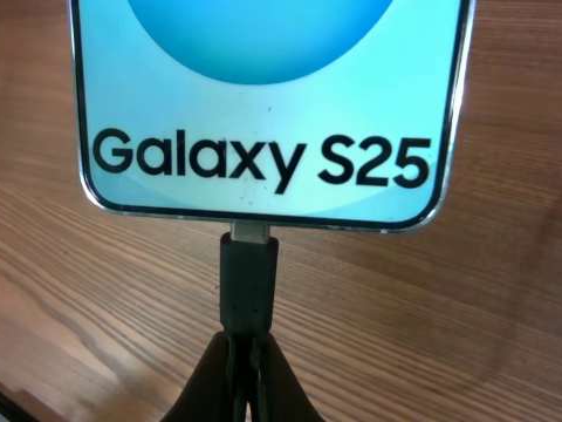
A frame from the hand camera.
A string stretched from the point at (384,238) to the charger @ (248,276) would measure 24.4 cm.
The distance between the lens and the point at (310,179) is 7.5 cm.
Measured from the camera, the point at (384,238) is 31.4 cm away.
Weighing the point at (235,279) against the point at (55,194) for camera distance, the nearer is the point at (235,279).
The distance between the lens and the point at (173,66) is 7.0 cm.
